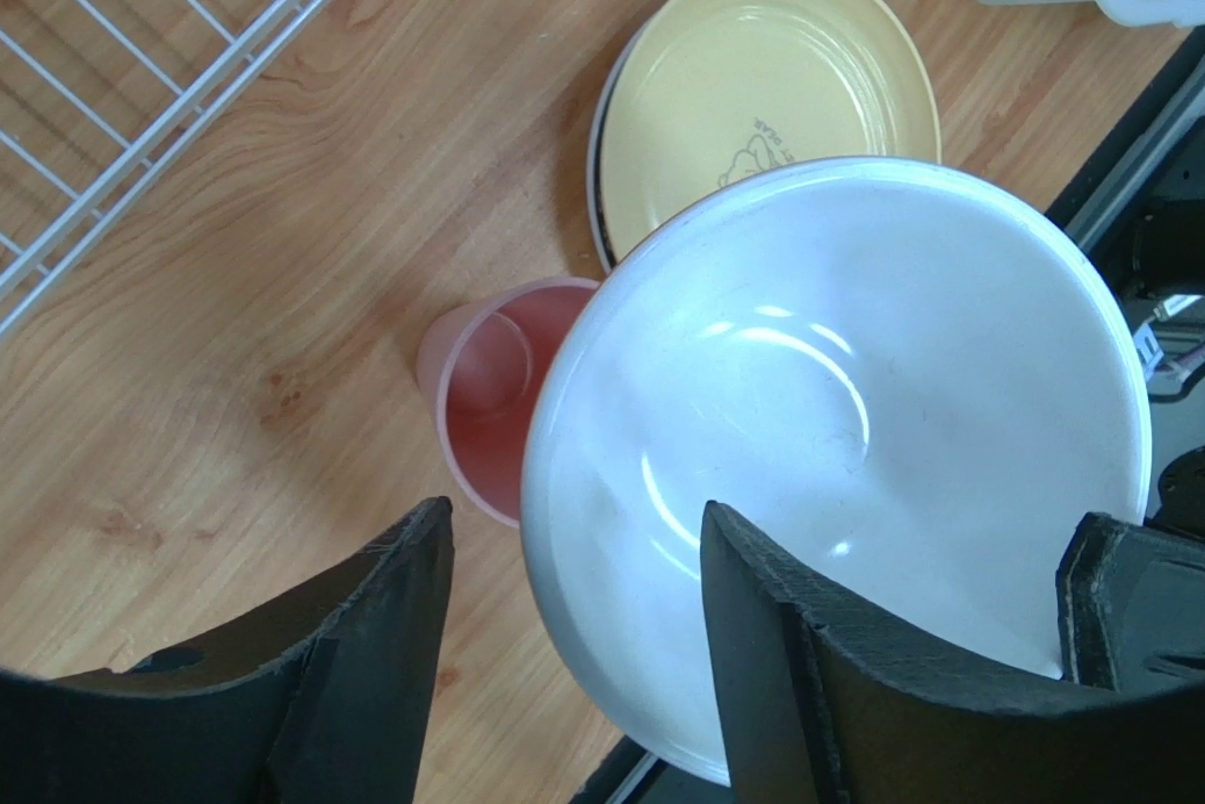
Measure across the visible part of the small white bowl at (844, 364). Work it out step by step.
Actual size ≈ 11.6 cm
Edges: (524, 548), (1133, 352)
Apparent size = √((1133 − 524)² + (548 − 352)²) = 640 px
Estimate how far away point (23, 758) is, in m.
0.04
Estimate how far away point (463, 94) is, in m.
0.35
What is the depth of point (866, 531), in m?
0.17
